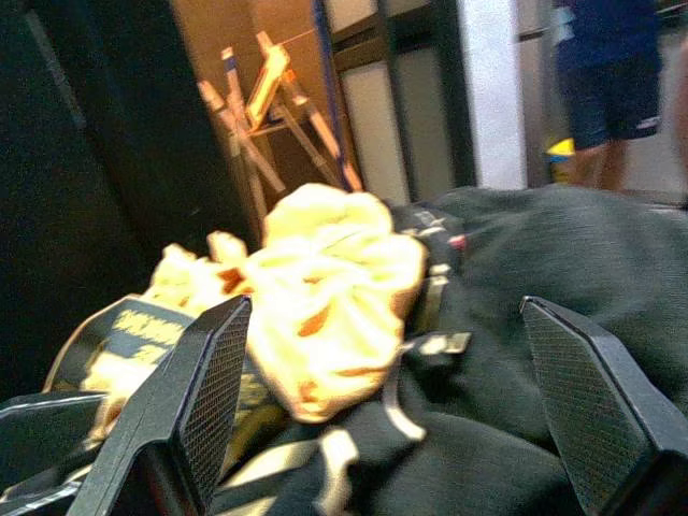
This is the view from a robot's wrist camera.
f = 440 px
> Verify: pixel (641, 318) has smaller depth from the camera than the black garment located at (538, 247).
yep
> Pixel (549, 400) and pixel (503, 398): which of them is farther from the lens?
pixel (503, 398)
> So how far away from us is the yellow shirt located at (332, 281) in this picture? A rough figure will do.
roughly 163 mm
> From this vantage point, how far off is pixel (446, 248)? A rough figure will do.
roughly 176 mm
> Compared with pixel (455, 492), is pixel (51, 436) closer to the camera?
nope
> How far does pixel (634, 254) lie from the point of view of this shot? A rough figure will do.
roughly 138 mm
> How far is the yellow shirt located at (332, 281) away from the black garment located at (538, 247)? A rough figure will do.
roughly 74 mm
